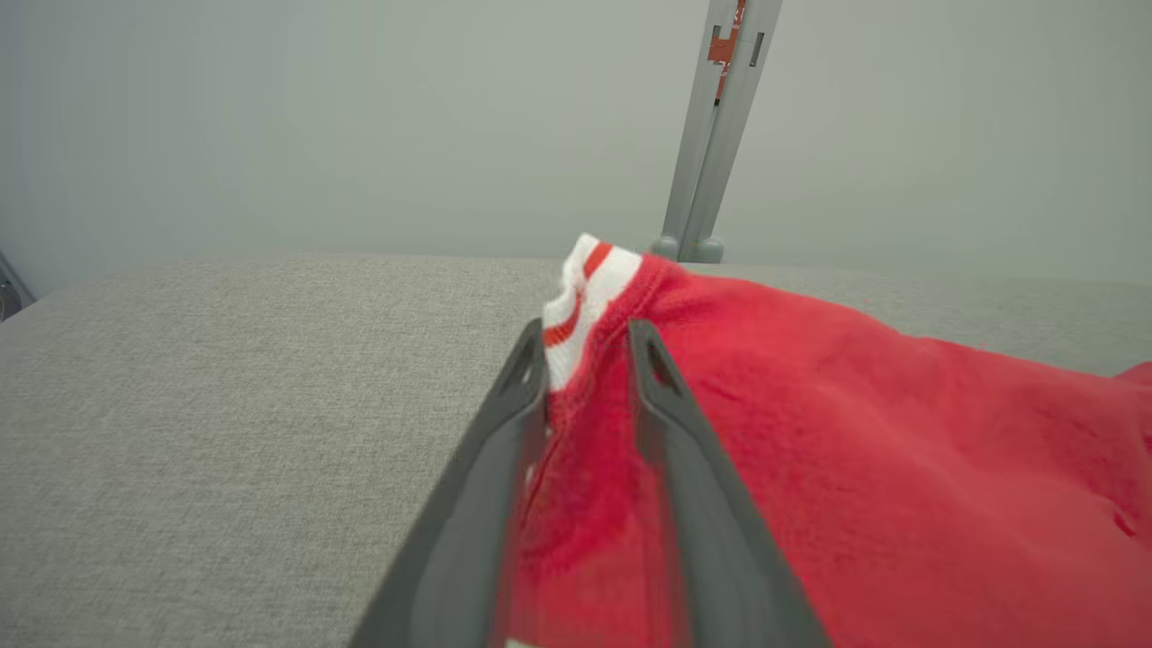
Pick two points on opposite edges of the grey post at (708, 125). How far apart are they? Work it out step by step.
True size ≈ 7.5 cm
Endpoints: (685, 120), (742, 133)
Size in the image = √((742 - 685)² + (133 - 120)²) = 58 px
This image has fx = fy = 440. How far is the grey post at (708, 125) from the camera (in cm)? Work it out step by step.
Distance from the camera = focal length · true size / size in the image = 440 · 7.5 / 58 = 56.9 cm
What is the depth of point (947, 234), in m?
0.639
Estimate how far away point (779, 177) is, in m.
0.579
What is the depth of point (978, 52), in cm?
49.0
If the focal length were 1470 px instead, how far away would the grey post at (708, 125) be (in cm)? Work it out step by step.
Distance from the camera = focal length · true size / size in the image = 1470 · 7.5 / 58 = 190.1 cm
